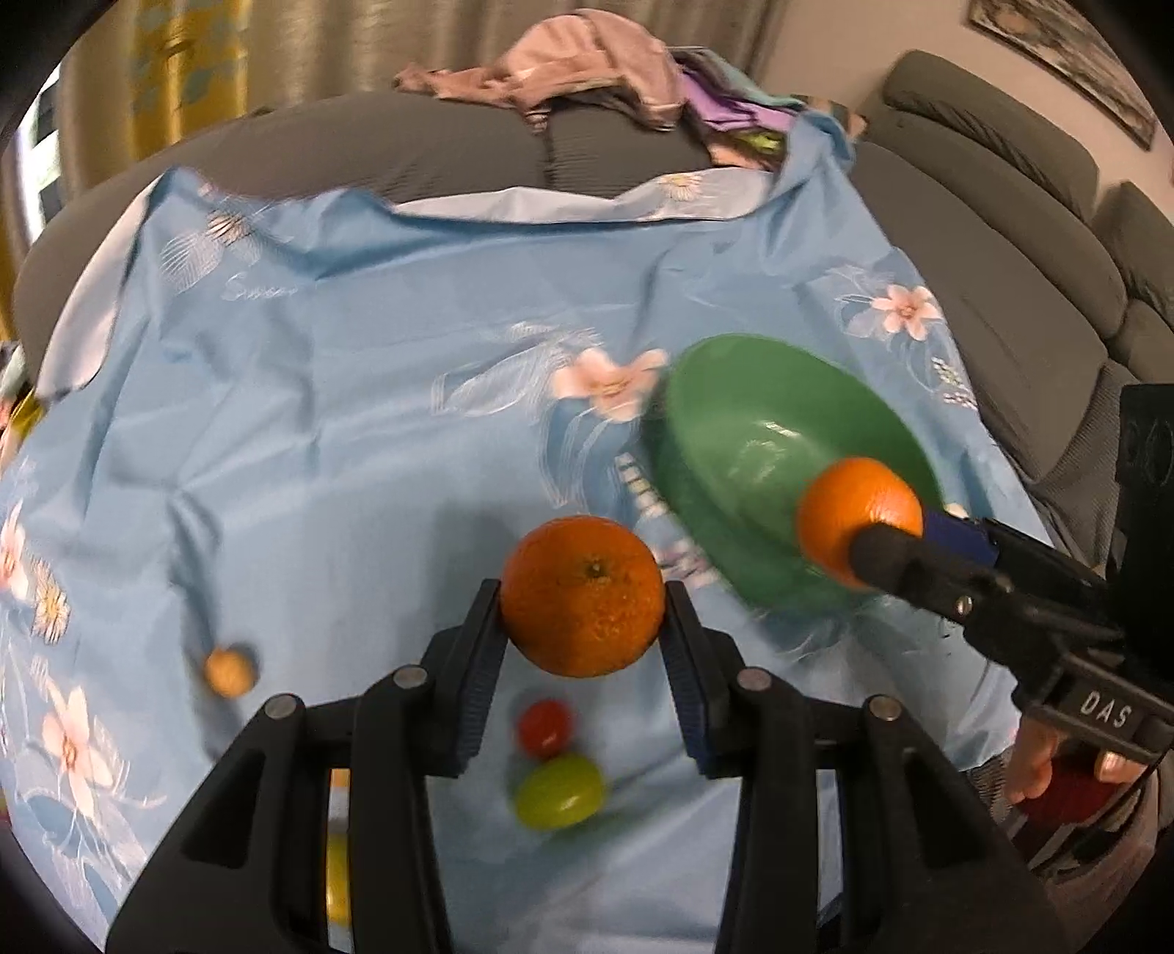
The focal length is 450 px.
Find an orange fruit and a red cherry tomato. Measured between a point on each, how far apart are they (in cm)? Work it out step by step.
Orange fruit: at (580, 581), depth ≈ 9.7 cm
Red cherry tomato: at (548, 723), depth ≈ 18.1 cm
Gap across the image ≈ 8.9 cm
Depth gap = 18.1 - 9.7 = 8.4 cm
Distance = sqrt(gap across the image^2 + depth gap^2) = sqrt(8.9^2 + 8.4^2) = 12.2 cm
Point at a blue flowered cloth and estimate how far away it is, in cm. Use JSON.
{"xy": [340, 398], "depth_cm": 27.2}
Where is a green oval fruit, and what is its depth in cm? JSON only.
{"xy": [564, 789], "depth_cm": 15.5}
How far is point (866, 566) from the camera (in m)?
0.108
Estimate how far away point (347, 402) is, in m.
0.264
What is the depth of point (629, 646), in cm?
9.8
